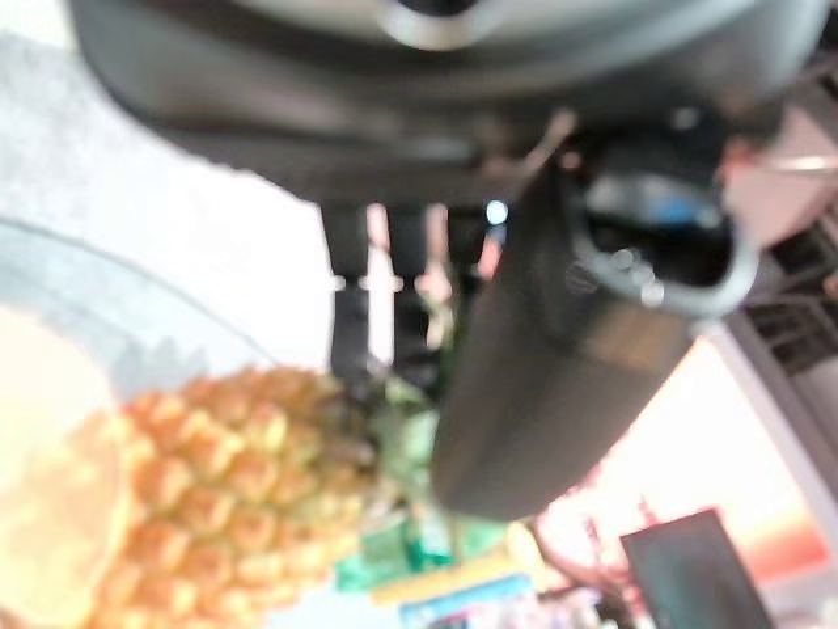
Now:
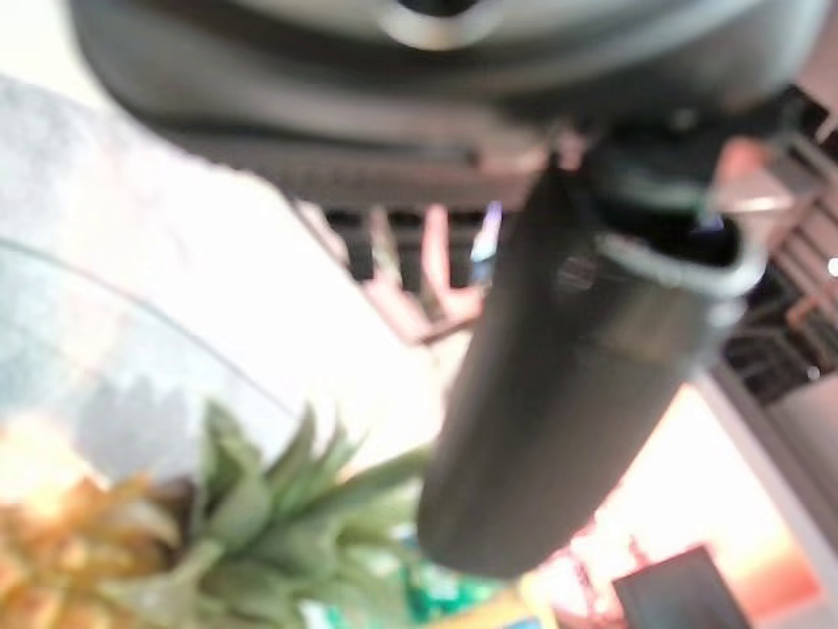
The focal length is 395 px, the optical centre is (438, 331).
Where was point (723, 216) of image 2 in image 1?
on the gripper
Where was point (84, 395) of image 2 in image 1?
[114, 353]
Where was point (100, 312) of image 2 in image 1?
[124, 274]
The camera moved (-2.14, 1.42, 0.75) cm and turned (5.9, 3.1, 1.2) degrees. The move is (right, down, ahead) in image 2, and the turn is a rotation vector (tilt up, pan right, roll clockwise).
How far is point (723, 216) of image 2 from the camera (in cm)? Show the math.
Same point in image 1: it moves with the camera, so can't triangulate
Estimated depth ≈ 5.3 cm
